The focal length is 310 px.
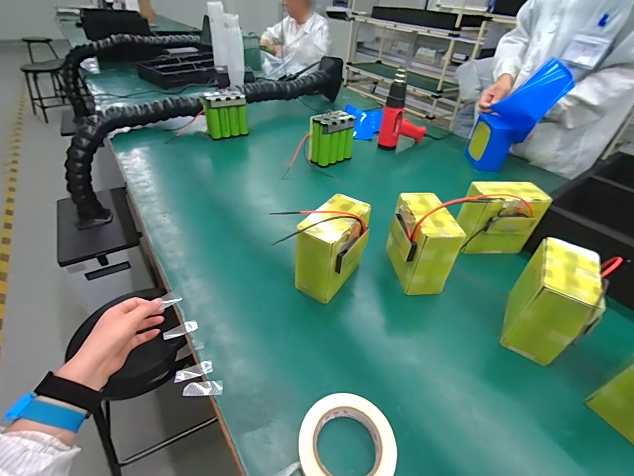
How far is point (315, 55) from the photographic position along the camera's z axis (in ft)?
6.240

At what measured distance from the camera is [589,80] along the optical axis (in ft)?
2.984

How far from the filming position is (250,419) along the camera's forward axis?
416 millimetres

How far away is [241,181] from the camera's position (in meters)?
1.123

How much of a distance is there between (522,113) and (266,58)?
54.43 inches

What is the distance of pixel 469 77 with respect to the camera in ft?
7.353

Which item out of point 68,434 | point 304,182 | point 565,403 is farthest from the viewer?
point 304,182

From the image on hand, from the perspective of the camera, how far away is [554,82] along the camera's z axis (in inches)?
33.56

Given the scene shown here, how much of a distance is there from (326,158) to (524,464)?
33.63 inches

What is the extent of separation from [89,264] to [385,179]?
1044 mm

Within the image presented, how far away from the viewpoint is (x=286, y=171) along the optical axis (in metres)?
0.950

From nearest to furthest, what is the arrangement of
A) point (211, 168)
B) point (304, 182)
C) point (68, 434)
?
1. point (68, 434)
2. point (304, 182)
3. point (211, 168)

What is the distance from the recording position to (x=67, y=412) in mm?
369

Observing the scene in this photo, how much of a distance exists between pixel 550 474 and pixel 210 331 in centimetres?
51.3

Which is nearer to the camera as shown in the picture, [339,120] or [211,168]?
[339,120]

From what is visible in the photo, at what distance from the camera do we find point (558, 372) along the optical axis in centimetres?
48.9

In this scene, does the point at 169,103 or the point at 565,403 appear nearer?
the point at 565,403

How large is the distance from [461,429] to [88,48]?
2474mm

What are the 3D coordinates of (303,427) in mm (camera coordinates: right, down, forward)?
(-17, 239, 392)

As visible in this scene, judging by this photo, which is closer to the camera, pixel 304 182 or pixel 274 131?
pixel 304 182

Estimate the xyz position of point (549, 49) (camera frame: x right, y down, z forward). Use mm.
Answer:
(718, -581, 960)

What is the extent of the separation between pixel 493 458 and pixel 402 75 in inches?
39.87

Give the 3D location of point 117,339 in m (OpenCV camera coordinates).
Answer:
(-0.266, 0.135, 0.415)
